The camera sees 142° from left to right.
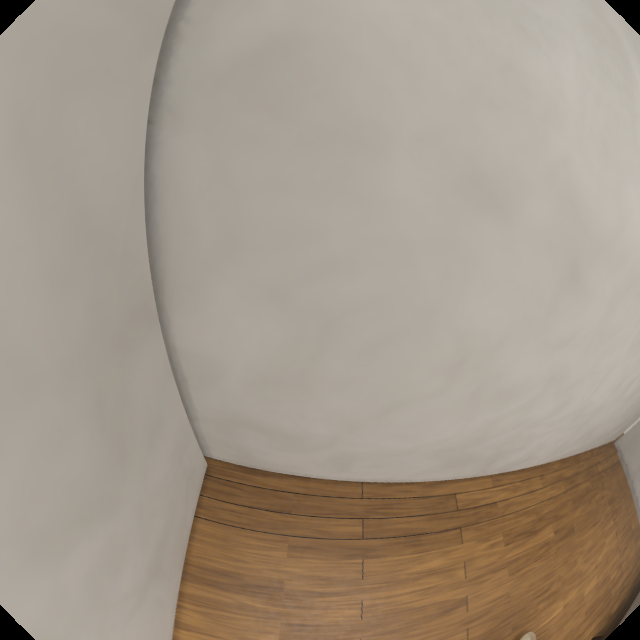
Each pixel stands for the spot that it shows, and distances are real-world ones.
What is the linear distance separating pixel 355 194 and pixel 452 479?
2043mm

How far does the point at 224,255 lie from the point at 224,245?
2.4cm

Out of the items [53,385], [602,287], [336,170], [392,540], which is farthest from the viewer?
[392,540]

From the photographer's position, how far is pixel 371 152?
15.38 inches

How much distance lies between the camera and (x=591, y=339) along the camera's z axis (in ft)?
2.052

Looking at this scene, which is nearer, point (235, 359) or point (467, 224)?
point (467, 224)

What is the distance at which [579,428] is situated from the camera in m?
1.192

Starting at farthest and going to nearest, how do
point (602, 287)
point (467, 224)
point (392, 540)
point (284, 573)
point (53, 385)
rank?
point (392, 540) → point (284, 573) → point (602, 287) → point (467, 224) → point (53, 385)

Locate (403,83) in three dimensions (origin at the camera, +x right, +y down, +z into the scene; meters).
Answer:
(0.146, -0.414, 0.299)

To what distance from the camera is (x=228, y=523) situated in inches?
42.00

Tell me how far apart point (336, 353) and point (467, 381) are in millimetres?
479

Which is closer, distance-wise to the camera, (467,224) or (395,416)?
(467,224)

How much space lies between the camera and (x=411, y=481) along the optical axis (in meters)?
1.479

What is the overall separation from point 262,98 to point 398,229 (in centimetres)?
36.7

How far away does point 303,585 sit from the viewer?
0.860m

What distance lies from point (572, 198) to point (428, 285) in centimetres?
46.9

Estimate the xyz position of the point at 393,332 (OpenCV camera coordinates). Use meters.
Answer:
(0.190, 0.032, 0.647)

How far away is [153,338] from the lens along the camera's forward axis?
58.0 cm

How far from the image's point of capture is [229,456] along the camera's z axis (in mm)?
1289

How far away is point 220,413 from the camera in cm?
96.3

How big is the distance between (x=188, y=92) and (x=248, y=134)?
0.545ft

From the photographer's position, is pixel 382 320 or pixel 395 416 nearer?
pixel 382 320

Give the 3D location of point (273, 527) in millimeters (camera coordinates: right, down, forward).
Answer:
(-264, 1176, 1115)
